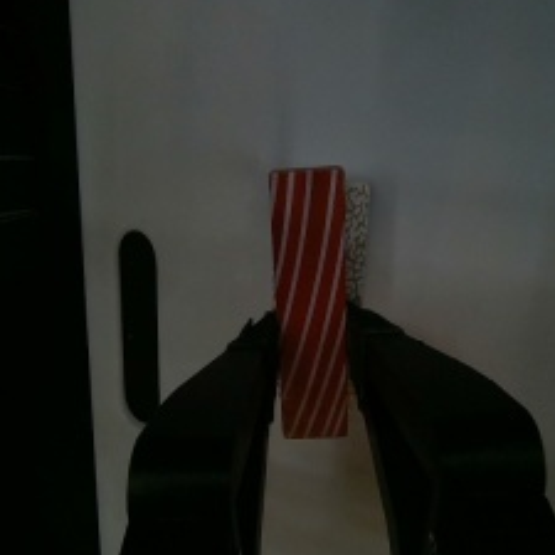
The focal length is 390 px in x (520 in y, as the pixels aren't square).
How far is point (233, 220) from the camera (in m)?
0.192
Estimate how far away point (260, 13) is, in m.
0.171
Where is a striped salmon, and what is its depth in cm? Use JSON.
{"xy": [312, 299], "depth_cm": 12.9}
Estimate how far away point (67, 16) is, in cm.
19.8
